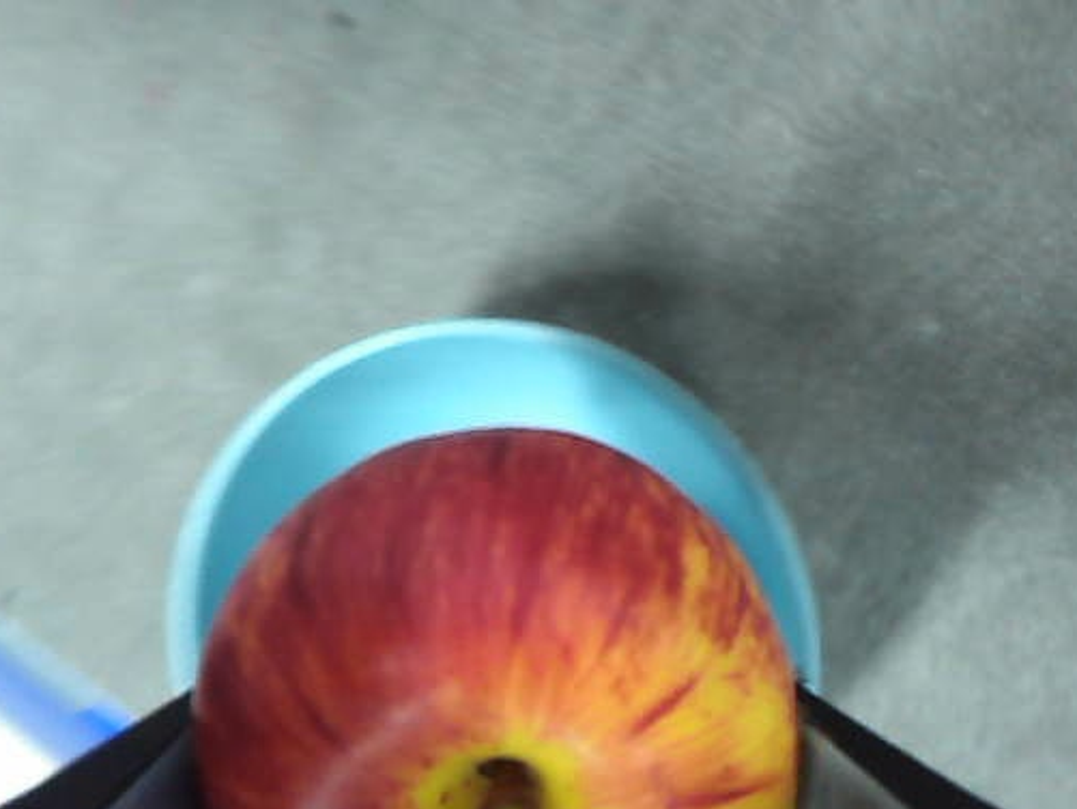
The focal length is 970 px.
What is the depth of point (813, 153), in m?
0.198
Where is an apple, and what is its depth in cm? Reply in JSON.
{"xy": [495, 704], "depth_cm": 9.4}
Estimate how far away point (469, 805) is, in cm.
10.0
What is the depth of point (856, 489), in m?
0.207
